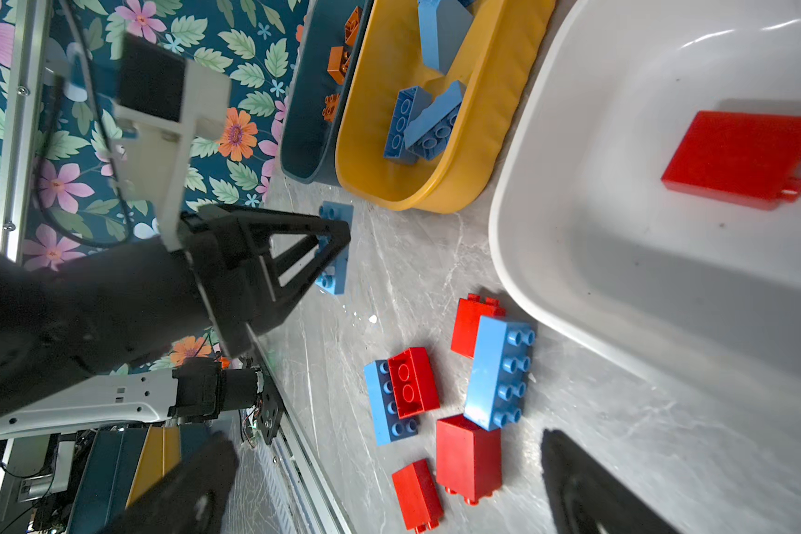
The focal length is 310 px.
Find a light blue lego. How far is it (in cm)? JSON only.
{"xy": [501, 361], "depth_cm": 19.2}
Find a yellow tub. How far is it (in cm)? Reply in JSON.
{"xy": [440, 186], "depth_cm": 21.5}
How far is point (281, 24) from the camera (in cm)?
70.0
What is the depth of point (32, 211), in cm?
59.9
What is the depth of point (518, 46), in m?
0.206
